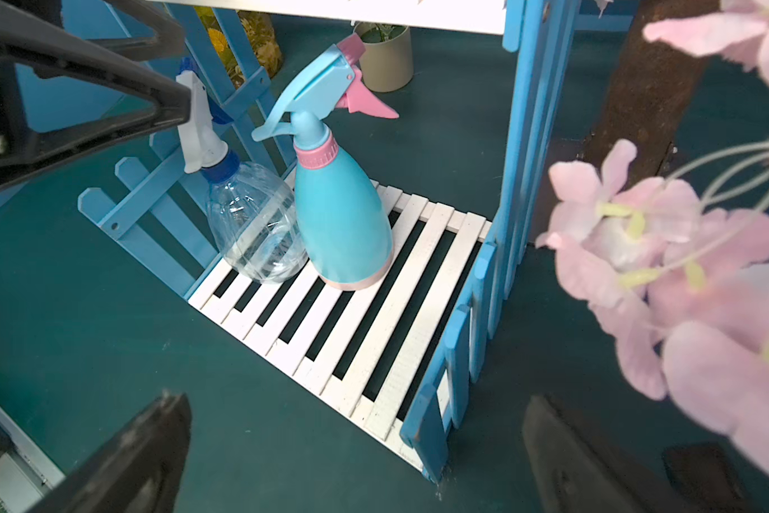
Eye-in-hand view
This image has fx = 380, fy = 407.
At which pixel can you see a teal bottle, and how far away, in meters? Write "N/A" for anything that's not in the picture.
(345,221), 0.311 m

